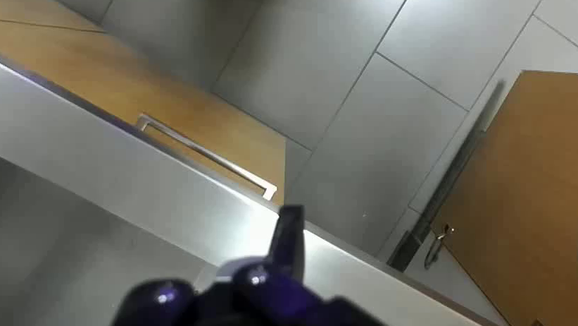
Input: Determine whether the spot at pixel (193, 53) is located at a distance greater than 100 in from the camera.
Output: No.
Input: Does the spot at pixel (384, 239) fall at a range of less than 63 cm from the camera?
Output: No.
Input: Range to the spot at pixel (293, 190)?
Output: 142.4 cm.
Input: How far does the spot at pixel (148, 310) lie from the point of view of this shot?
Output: 10.5 cm.
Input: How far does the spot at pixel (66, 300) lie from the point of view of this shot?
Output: 80.4 cm.
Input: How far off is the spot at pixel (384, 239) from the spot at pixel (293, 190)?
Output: 30.0 cm.
